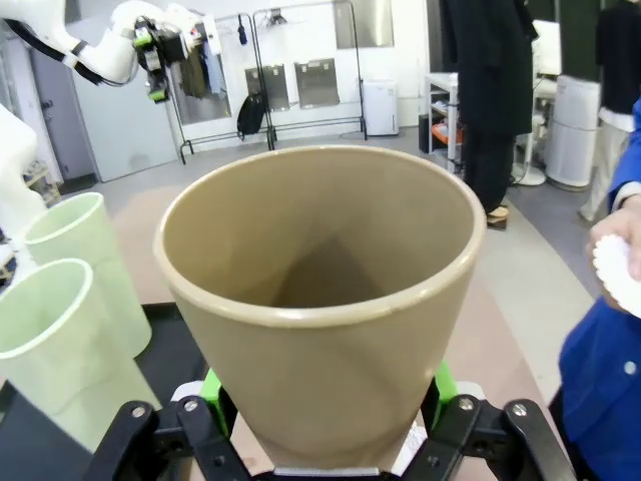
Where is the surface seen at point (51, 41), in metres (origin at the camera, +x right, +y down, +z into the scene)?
(-0.540, -0.422, 0.484)

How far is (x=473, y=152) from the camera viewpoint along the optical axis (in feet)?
6.294

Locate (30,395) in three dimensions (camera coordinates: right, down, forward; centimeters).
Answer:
(-15.5, 7.5, 13.7)

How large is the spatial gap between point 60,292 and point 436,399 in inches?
9.04

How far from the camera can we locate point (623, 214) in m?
0.227

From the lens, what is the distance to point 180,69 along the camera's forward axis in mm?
3247

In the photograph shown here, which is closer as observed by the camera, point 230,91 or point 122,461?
point 122,461

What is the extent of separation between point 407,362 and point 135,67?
2.587 feet

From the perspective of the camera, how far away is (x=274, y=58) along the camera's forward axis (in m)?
3.331

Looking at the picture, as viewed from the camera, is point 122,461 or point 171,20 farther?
point 171,20

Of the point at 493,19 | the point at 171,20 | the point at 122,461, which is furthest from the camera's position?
the point at 493,19

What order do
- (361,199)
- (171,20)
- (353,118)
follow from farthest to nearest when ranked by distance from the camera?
(353,118) > (171,20) > (361,199)

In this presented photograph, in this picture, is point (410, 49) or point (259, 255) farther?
point (410, 49)

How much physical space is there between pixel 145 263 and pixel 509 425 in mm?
501

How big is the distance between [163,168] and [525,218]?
3539 mm

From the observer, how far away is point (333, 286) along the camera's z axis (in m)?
0.143

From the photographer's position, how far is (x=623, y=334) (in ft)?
0.873

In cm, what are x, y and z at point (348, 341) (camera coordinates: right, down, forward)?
(0.4, 1.5, 6.3)

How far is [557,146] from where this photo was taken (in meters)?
2.226

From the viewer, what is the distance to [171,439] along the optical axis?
9.0 cm

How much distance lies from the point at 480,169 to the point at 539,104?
3.927ft

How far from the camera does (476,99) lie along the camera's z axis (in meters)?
1.635

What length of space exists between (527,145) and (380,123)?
1.621m
